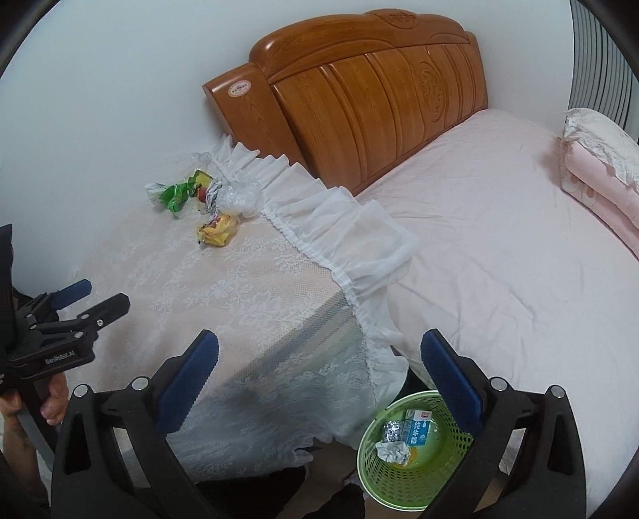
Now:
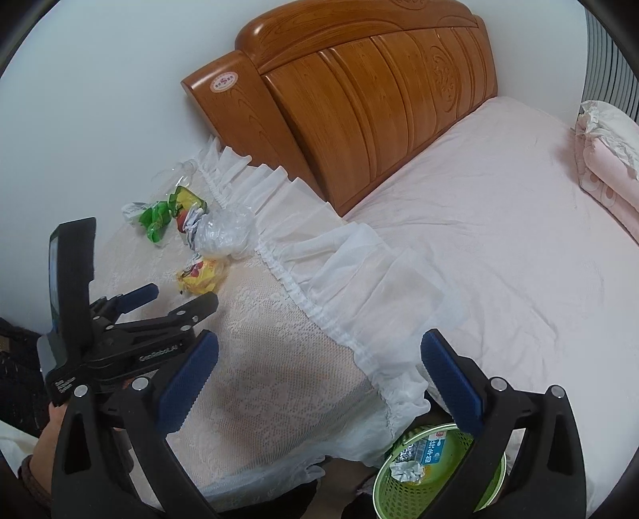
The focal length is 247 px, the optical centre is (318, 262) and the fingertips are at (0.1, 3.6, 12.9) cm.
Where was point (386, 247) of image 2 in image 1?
[359, 204]
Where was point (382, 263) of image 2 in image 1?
[355, 214]
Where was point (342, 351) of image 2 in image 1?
[323, 271]
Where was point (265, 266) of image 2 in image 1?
[269, 222]
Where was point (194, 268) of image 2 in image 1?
[213, 222]
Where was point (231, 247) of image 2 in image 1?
[243, 207]
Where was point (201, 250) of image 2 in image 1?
[221, 206]
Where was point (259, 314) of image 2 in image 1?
[262, 253]
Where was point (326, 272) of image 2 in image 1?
[312, 218]
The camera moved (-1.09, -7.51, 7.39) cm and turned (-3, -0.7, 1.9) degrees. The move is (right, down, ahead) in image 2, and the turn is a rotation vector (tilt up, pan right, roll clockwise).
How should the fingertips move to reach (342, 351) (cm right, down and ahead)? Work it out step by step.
Same point in image 1: (323, 271)
Lens distortion: small
Corrected for the turn = (323, 271) rotated by (3, 0.7, -1.9) degrees = (326, 258)
Disparity in y = 258 − 351 = -93 px
Pixels from centre = 258 − 262 = -4 px
Depth = (focal length × move down − pixels from centre × move ahead) ÷ disparity = (247 × (-7.51) − (-4) × 7.39) ÷ (-93) = (-1854.97 − (-29.56)) ÷ (-93) = -1825.41 ÷ (-93) = 19.6 cm
Right of the camera ≈ 2.0 cm
Down from the camera ≈ 7.4 cm
From the fingertips = (right, down, depth) − fingertips = (2.0, 7.4, 19.6) − (0.1, 3.6, 12.9) = (1.9, 3.8, 6.7) cm
Between the fingers? no
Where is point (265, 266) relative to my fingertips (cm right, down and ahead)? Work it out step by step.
Same point in image 1: (269, 222)
Lens distortion: small
Corrected for the turn = (269, 222) rotated by (3, 0.7, -1.9) degrees = (270, 210)
Disparity in y = 210 − 266 = -56 px
Pixels from centre = 210 − 262 = -52 px
Depth = (focal length × move down − pixels from centre × move ahead) ÷ disparity = (247 × (-7.51) − (-52) × 7.39) ÷ (-56) = (-1854.97 − (-384.28)) ÷ (-56) = -1470.69 ÷ (-56) = 26.3 cm
Right of the camera = (x − centre x) × depth ÷ focal length = (265 − 318) × 26.3 ÷ 247 = -5.6 cm
Down from the camera = (y − centre y) × depth ÷ focal length = (266 − 262) × 26.3 ÷ 247 = 0.4 cm
From the fingertips = (right, down, depth) − fingertips = (-5.6, 0.4, 26.3) − (0.1, 3.6, 12.9) = (-5.7, -3.2, 13.4) cm
Between the fingers? no
